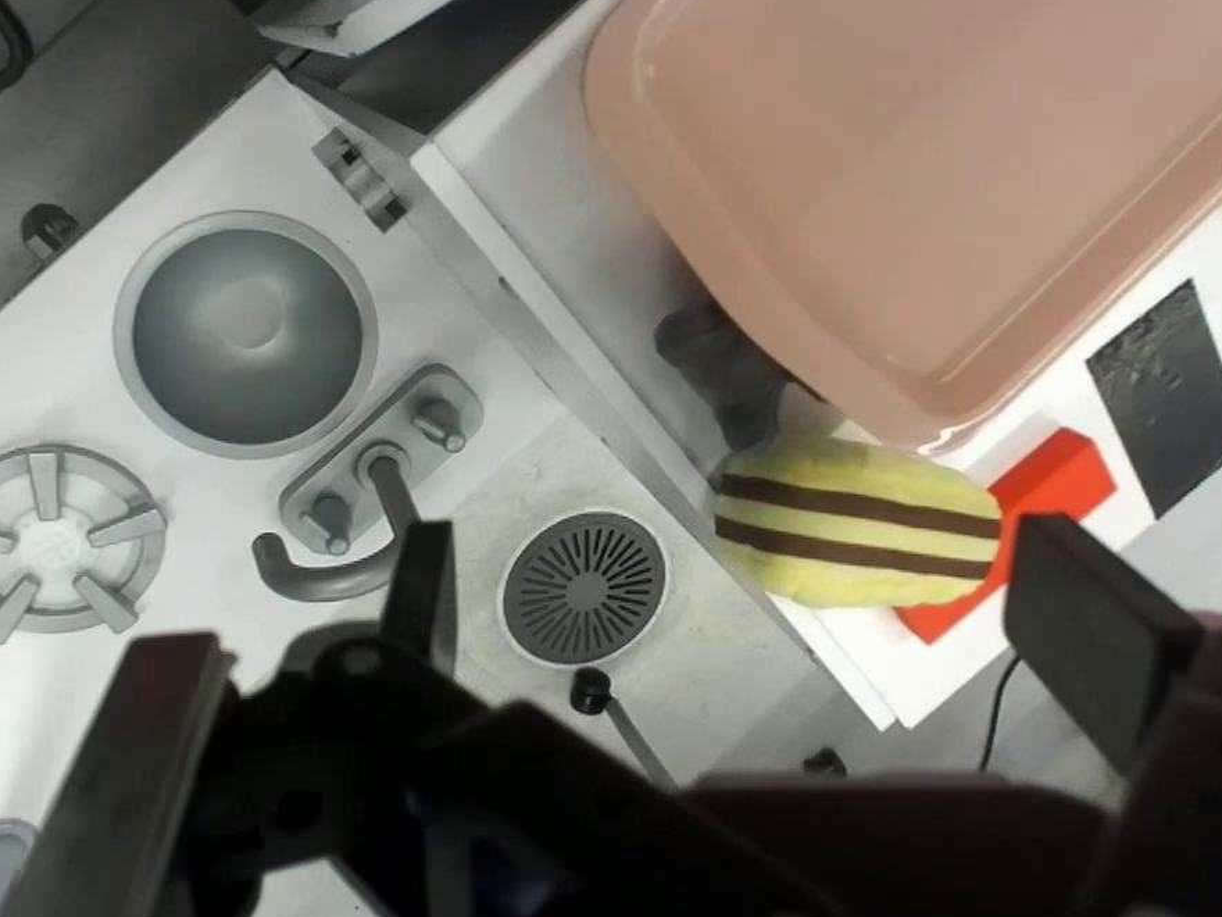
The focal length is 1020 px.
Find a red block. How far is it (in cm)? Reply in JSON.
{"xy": [1057, 484], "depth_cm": 37.1}
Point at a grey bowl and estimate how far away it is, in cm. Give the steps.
Pixel: (242, 306)
Edge pixels: (114, 334), (374, 334)
Apparent span = 374 - 114 = 260 px
Physical span ≈ 15.8 cm
Distance from the camera = focal length × physical span / apparent span = 1020 × 15.8 / 260 = 62.0 cm
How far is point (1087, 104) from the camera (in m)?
0.253
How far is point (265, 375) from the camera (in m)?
0.680
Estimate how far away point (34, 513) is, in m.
0.639
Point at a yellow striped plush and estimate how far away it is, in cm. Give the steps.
Pixel: (860, 528)
Edge pixels: (715, 522), (999, 522)
Apparent span = 999 - 715 = 284 px
Physical span ≈ 8.7 cm
Distance from the camera = focal length × physical span / apparent span = 1020 × 8.7 / 284 = 31.2 cm
